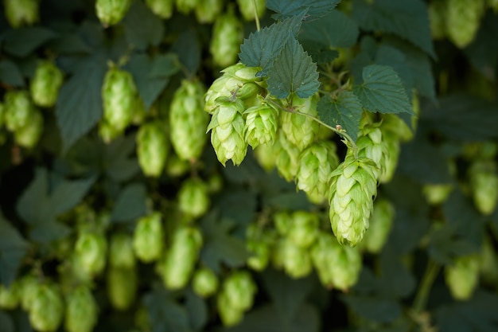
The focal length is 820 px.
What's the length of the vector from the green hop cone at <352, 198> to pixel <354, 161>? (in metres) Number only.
0.020
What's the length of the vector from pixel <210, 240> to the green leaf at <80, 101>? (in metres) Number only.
0.161
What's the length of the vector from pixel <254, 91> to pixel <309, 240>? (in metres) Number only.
0.221
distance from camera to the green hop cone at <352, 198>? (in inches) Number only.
16.1
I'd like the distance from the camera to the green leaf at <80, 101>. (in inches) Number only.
23.9
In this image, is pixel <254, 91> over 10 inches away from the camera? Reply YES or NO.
YES.
